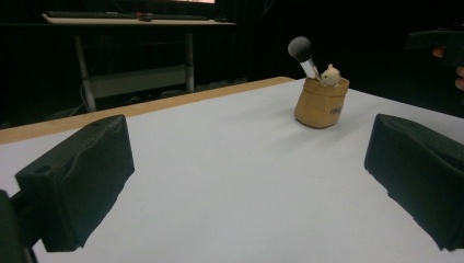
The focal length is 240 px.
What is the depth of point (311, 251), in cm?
20.1
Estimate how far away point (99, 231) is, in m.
0.203
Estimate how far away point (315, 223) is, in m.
0.228
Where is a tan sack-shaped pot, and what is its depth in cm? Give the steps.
Location: (320, 105)
Edges: (300, 94), (341, 106)
Apparent span = sqrt((341 - 300)^2 + (106 - 94)^2) = 43 px
Actual span ≈ 7.2 cm
Depth = focal length * actual span / apparent span = 240 * 7.2 / 43 = 40.2 cm
